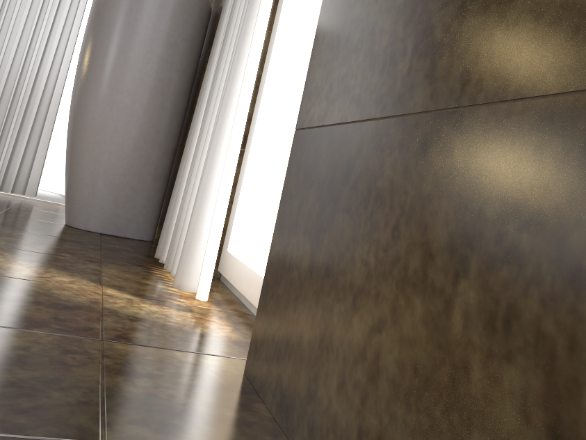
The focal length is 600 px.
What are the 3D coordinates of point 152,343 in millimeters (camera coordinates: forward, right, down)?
(986, -212, 180)

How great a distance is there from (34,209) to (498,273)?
7.57 ft

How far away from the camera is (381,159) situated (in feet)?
2.05

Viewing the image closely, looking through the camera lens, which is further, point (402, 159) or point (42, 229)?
point (42, 229)

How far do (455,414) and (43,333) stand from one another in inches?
25.7

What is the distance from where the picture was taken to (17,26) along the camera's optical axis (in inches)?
102

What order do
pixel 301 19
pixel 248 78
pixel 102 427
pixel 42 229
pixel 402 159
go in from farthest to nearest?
pixel 42 229 → pixel 301 19 → pixel 248 78 → pixel 102 427 → pixel 402 159

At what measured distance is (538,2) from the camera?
417mm

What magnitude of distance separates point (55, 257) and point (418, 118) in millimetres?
1190

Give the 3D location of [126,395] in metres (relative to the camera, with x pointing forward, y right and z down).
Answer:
(0.76, -0.19, 0.19)

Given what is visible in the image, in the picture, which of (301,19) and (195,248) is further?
(301,19)

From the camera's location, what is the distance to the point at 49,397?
2.31ft

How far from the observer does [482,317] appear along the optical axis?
0.44m

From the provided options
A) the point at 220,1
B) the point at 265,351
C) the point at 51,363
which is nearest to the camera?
the point at 51,363

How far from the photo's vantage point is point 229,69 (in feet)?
4.49

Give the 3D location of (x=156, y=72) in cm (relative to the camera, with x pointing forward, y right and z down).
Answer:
(203, -47, -50)

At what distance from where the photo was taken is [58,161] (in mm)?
5061

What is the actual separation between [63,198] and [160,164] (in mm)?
1687

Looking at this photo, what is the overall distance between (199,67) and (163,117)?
32 centimetres

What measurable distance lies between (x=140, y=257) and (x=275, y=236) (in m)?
0.98

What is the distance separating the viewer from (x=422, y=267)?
0.52 meters

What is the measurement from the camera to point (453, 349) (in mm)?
468

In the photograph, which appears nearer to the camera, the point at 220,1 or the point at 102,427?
the point at 102,427
